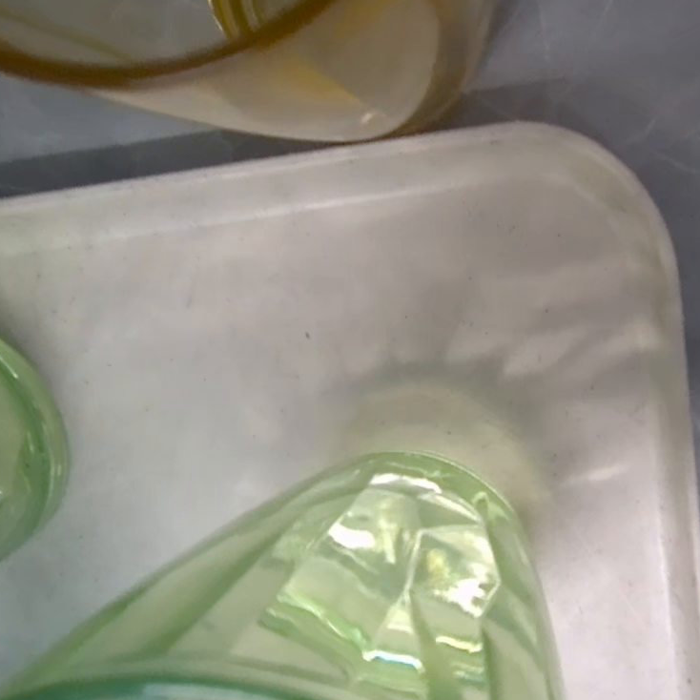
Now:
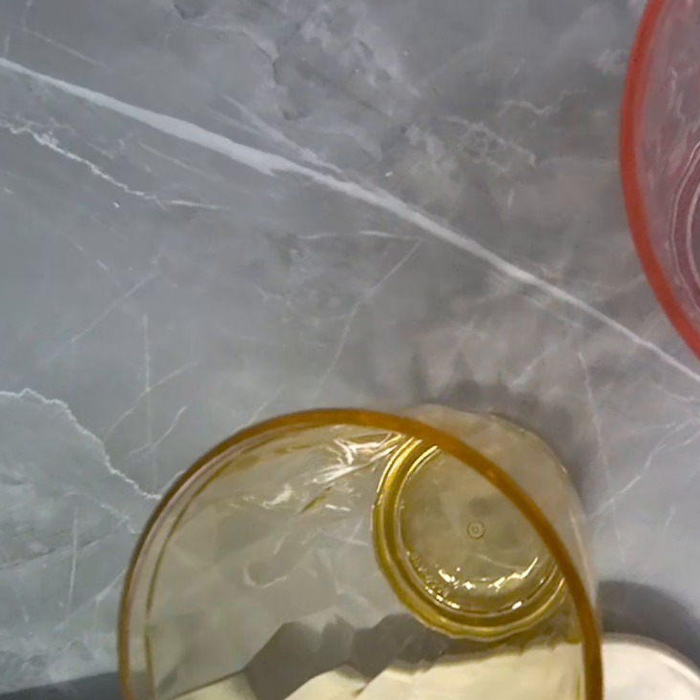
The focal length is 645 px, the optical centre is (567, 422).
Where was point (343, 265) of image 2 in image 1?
out of view
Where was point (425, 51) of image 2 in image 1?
out of view
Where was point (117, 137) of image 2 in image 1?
out of view
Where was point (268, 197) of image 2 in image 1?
out of view
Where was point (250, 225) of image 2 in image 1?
out of view
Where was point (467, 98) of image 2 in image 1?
out of view
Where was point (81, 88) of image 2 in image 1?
out of view
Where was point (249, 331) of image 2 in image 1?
out of view
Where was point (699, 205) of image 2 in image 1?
out of view
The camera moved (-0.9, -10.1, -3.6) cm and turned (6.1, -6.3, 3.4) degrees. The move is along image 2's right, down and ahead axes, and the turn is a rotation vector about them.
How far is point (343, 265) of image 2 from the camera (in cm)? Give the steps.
In image 1: out of view, so can't triangulate
Estimated depth ≈ 19.1 cm
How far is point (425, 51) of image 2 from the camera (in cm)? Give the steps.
In image 1: out of view, so can't triangulate
Estimated depth ≈ 18.2 cm
